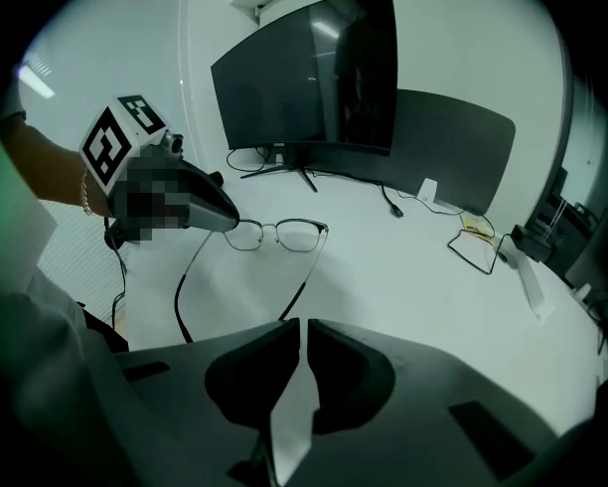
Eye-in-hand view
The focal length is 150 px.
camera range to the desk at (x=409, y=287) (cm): 15.5
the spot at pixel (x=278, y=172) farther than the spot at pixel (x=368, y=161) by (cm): 14.9
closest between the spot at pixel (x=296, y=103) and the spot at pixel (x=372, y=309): spot at pixel (x=372, y=309)
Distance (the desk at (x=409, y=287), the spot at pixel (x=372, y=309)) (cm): 5.9
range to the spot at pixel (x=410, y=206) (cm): 30.7
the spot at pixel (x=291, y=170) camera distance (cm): 53.7
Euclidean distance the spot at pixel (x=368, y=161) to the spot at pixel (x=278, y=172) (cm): 31.6
